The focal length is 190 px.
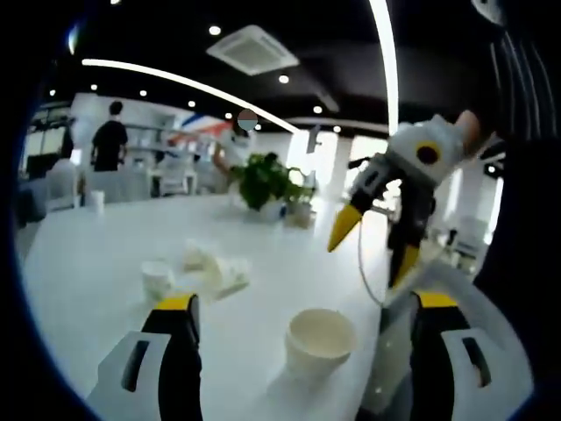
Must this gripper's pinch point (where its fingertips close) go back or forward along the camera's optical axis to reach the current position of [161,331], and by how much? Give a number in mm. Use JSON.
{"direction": "back", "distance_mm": 69}

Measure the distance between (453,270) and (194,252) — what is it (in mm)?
527

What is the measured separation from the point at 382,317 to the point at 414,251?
0.837ft

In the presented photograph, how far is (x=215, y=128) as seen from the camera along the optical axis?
15.842 ft

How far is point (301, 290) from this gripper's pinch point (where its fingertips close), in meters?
0.289

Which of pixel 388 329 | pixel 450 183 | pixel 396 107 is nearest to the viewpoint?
pixel 388 329

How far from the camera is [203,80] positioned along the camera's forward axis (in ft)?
9.515

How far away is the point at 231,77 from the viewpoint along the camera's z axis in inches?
115.72

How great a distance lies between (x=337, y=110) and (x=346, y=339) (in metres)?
5.003

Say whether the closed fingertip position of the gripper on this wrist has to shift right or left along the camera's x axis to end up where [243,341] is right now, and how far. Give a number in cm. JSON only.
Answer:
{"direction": "left", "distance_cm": 8.1}

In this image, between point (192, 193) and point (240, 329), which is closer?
point (240, 329)

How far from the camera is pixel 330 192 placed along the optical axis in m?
5.563

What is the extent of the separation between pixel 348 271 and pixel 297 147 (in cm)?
569.2

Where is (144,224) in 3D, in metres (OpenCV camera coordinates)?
(-0.569, 0.034, 0.507)

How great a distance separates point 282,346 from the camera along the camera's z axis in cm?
23.1

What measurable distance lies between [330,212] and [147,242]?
47.32 inches

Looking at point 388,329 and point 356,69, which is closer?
point 388,329

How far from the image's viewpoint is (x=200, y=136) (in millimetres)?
4493

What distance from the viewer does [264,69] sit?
6.763ft

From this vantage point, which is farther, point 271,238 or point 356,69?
point 356,69

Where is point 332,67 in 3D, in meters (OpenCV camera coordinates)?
(0.543, -2.452, 2.336)

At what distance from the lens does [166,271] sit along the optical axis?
21.8 centimetres

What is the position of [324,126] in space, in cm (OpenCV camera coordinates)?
(79.2, -280.9, 541.6)

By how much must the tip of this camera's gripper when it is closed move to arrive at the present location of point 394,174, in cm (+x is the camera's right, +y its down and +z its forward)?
(11.3, -9.9, 7.1)

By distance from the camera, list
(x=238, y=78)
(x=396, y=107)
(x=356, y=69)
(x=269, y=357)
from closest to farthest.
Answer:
(x=269, y=357)
(x=356, y=69)
(x=396, y=107)
(x=238, y=78)

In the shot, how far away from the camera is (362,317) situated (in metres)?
0.318

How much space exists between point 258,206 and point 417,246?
0.723 metres
